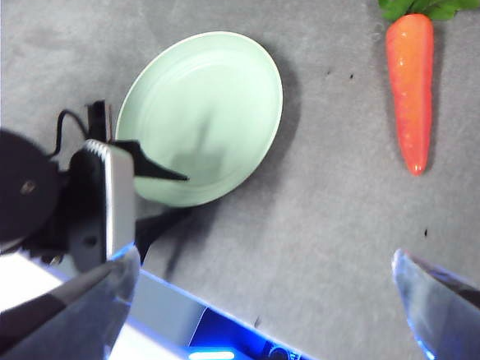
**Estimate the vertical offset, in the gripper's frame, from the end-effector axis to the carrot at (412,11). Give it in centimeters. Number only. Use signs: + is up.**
10.0

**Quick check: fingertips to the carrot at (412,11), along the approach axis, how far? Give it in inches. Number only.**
9.8

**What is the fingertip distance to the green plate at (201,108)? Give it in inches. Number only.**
12.5

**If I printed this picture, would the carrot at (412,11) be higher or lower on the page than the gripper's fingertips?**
higher

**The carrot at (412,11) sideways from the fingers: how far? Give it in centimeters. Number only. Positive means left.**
-12.7

